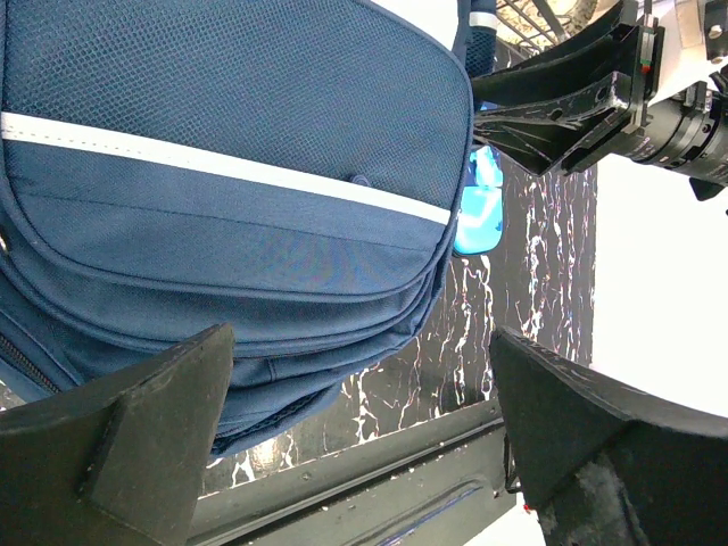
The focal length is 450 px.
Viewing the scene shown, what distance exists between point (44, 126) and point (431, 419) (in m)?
0.42

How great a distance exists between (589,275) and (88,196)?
0.81 meters

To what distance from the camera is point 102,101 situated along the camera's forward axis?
0.17 metres

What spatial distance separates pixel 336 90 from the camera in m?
0.23

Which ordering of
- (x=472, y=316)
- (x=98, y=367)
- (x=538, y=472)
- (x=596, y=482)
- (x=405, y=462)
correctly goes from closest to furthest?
1. (x=596, y=482)
2. (x=538, y=472)
3. (x=98, y=367)
4. (x=405, y=462)
5. (x=472, y=316)

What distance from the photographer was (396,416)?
0.43 meters

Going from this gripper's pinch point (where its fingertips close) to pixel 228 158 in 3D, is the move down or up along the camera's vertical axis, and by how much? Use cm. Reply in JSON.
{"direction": "up", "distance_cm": 7.2}

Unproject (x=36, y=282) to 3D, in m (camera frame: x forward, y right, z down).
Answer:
(0.180, -0.135, 0.002)

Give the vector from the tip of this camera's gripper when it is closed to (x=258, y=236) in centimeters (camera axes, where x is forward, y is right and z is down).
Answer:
(6.0, -4.8, -3.9)

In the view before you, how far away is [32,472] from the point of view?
0.06 m

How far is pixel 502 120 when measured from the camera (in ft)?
1.05

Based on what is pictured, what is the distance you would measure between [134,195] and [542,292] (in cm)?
60.1

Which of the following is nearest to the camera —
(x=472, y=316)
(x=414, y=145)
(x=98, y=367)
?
(x=98, y=367)

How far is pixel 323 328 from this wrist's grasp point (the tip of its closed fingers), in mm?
104

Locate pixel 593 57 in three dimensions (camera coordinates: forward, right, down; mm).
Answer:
(280, 145, -140)

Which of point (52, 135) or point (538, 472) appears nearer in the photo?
point (538, 472)

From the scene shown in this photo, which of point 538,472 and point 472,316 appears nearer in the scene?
point 538,472

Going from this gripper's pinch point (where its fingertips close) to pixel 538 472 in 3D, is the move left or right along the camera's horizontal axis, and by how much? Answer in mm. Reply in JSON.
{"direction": "right", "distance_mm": 44}

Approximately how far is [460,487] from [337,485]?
19.3 cm

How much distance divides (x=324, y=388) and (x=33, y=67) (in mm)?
216

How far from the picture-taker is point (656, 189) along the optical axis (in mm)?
799

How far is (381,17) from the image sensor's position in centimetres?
24.2

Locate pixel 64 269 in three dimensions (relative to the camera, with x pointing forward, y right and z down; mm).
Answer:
(175, -120, -3)

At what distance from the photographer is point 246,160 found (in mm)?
203

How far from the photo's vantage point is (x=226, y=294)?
20.7cm

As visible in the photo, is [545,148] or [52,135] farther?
[545,148]

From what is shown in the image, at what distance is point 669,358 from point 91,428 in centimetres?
95.0
